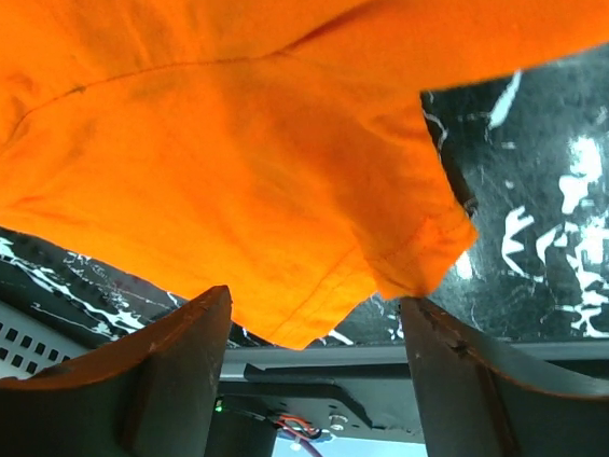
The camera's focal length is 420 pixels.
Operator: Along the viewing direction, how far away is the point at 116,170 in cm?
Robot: 14.9 centimeters
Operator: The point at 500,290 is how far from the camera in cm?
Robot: 15.8 centimeters
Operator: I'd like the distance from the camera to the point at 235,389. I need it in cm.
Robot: 30.9 centimeters
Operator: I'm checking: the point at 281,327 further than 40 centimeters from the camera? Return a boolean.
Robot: False
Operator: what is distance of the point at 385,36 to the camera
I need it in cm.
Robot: 8.9 centimeters
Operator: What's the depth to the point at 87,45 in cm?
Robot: 11.1 centimeters
